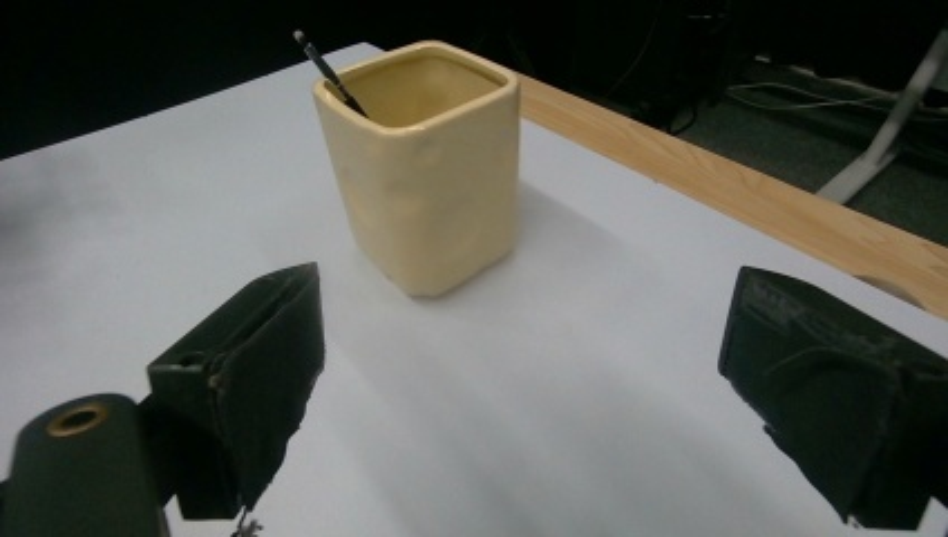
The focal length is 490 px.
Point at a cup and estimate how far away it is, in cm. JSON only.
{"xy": [425, 153], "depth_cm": 21.1}
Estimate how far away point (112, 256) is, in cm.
32.2
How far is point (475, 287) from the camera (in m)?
0.29
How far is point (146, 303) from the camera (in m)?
0.29
